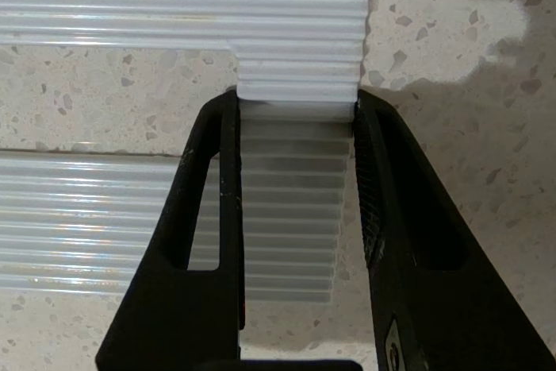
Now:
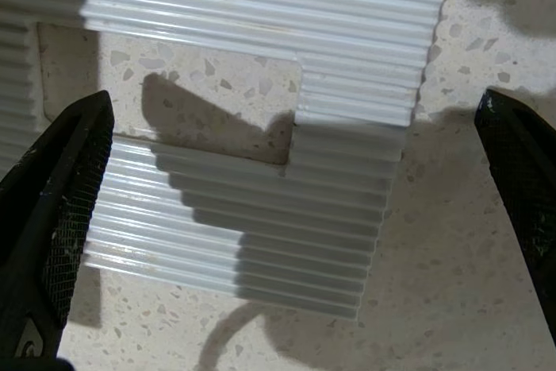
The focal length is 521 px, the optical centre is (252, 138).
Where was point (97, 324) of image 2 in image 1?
out of view
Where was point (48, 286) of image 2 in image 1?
on the gripper
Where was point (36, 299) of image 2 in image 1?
on the gripper
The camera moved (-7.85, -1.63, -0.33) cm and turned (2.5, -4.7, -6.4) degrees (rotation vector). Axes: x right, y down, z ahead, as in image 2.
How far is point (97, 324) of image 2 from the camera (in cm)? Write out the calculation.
In image 1: out of view, so can't triangulate
Depth ≈ 18.3 cm
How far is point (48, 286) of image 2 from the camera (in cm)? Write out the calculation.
In image 1: it moves with the camera, so can't triangulate
Depth ≈ 8.3 cm
